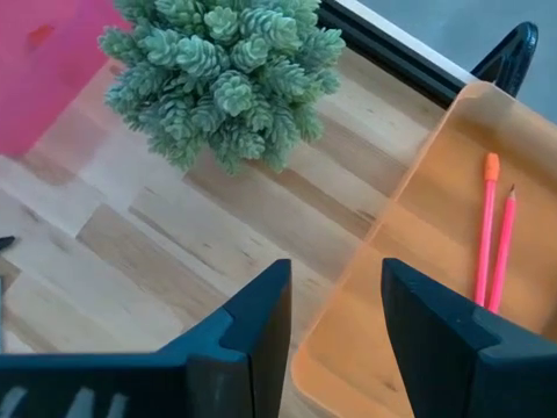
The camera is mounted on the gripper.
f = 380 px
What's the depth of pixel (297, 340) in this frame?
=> About 31.0cm.
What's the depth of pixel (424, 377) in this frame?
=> About 7.6cm.
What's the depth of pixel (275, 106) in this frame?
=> About 23.2cm.
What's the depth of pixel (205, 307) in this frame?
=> About 31.6cm.
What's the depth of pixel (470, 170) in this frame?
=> About 32.2cm.
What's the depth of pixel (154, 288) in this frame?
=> About 32.0cm.
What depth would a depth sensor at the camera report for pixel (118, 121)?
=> About 34.1cm.
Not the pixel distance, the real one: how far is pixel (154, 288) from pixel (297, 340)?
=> About 12.6cm.
